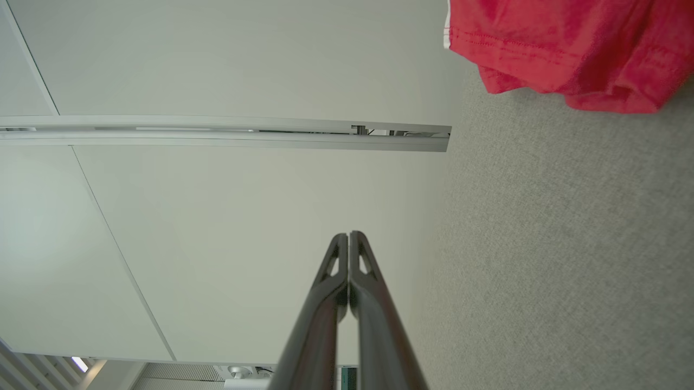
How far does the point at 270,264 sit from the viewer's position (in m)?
0.867

